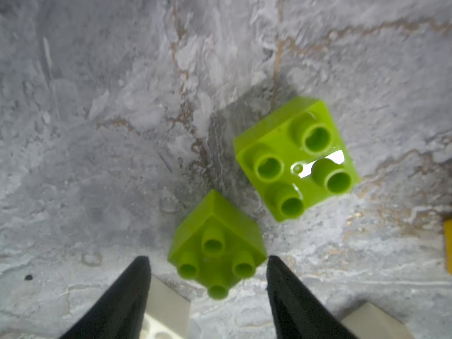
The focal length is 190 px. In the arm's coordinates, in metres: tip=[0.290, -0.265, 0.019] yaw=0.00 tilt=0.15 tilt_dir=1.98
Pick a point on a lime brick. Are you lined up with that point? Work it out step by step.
Lime brick: at (296, 158)
Going straight down, the gripper lands at: (209, 270)
Error right in the picture ≈ 0.030 m
Error up in the picture ≈ 0.059 m
Picture right, in the arm's axes = (cos(yaw), sin(yaw)) = (cos(0.00), sin(0.00)) = (1.000, 0.000)
Picture up, in the arm's axes = (-sin(yaw), cos(yaw)) = (0.000, 1.000)
Move = error right · picture right + error up · picture up = 0.030 · (1.000, 0.000) + 0.059 · (0.000, 1.000) = (0.030, 0.059) m
New position = tip + move = (0.290, -0.265) + (0.030, 0.059) = (0.320, -0.206) m
Length of the move = √(0.030² + 0.059²) = 0.066 m
Lined up (within 0.02 m)? 0.066 ≥ 0.02, so no
